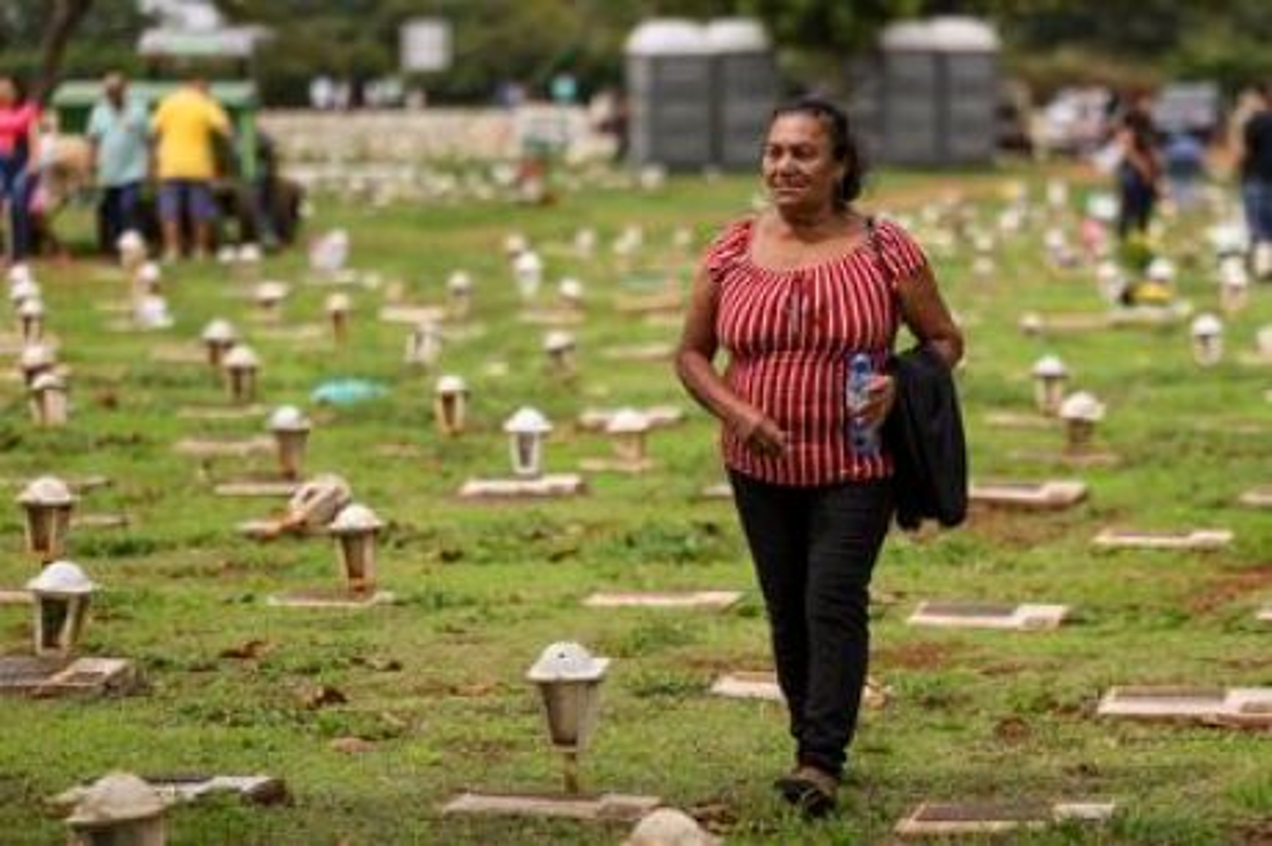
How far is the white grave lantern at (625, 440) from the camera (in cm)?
1431.2
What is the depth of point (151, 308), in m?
20.77
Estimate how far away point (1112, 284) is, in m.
22.39
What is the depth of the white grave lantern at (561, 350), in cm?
1811.7
